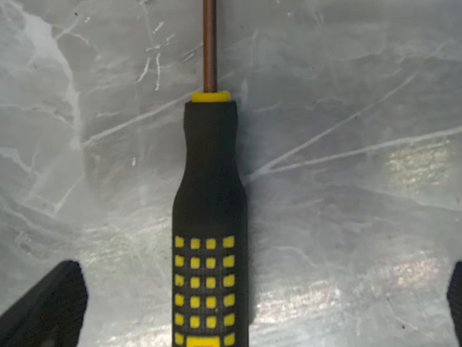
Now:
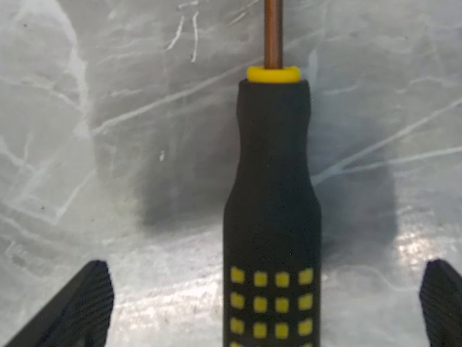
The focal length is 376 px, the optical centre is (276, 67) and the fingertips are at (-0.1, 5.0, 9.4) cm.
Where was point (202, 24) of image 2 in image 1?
[163, 62]
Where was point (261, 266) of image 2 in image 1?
[196, 236]
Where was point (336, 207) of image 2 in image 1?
[266, 200]
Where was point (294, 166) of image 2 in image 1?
[223, 162]
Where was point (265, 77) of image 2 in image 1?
[203, 98]
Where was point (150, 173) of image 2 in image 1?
[125, 175]
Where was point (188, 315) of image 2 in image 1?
[153, 289]
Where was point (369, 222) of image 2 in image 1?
[291, 211]
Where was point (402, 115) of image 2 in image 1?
[312, 127]
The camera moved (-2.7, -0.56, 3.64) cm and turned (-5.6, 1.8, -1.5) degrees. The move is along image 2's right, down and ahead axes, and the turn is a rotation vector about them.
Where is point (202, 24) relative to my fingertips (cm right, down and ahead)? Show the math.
Match in image 1: (163, 62)
Lens distortion: small
Without the rotation = (163, 62) rotated by (5.6, -1.8, 1.5) degrees = (150, 22)
Shift in x = 150 − 202 = -52 px
Pixels from centre = 150 − 276 = -126 px
Depth = (focal length × move right − pixels from centre × move ahead) ÷ shift = (376 × (-2.7) − (-126) × 3.64) ÷ (-52) = (-1015.2 − (-458.64)) ÷ (-52) = -556.56 ÷ (-52) = 10.7 cm
Right of the camera = (x − centre x) × depth ÷ focal length = (202 − 276) × 10.7 ÷ 376 = -2.1 cm
Down from the camera = (y − centre y) × depth ÷ focal length = (24 − 67) × 10.7 ÷ 376 = -1.2 cm
Offset = (right, down, depth) − fingertips = (-2.1, -1.2, 10.7) − (-0.1, 5.0, 9.4) = (-2.0, -6.2, 1.3) cm
Between the fingers? no
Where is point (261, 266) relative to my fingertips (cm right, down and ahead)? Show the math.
Match in image 1: (196, 236)
Lens distortion: small
Without the rotation = (196, 236) rotated by (5.6, -1.8, 1.5) degrees = (183, 192)
Shift in x = 183 − 261 = -78 px
Pixels from centre = 183 − 276 = -93 px
Depth = (focal length × move right − pixels from centre × move ahead) ÷ shift = (376 × (-2.7) − (-93) × 3.64) ÷ (-78) = (-1015.2 − (-338.52)) ÷ (-78) = -676.68 ÷ (-78) = 8.7 cm
Right of the camera ≈ -0.3 cm
Down from the camera ≈ 4.3 cm
Offset = (right, down, depth) − fingertips = (-0.3, 4.3, 8.7) − (-0.1, 5.0, 9.4) = (-0.2, -0.7, -0.7) cm
Between the fingers? yes
